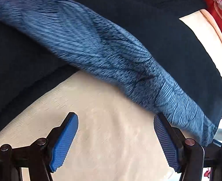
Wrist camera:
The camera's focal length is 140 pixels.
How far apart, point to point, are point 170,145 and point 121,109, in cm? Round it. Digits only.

7

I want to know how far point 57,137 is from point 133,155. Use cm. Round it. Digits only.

10

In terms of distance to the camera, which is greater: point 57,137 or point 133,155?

point 133,155

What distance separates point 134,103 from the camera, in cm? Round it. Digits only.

15

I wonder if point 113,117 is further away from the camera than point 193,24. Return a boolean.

false

